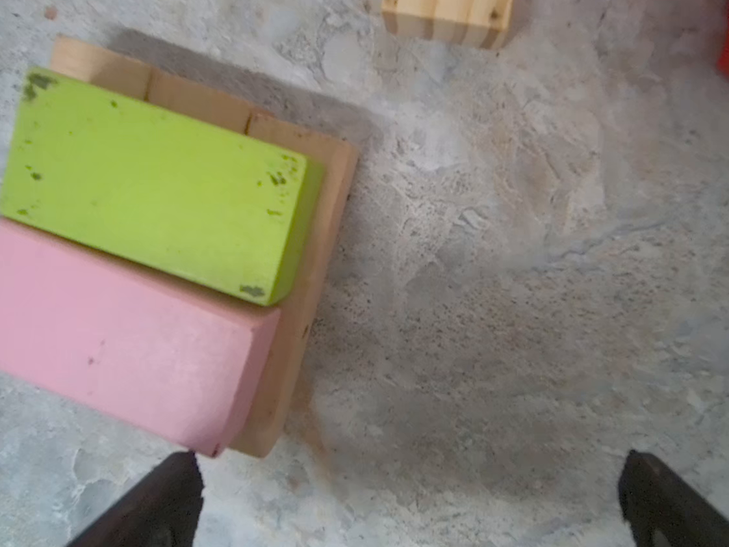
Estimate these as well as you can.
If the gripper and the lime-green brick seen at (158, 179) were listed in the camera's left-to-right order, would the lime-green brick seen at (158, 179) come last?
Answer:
no
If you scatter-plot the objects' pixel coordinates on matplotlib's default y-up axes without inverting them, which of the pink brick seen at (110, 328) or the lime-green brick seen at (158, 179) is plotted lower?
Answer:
the lime-green brick
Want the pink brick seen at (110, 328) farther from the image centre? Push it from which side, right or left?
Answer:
right
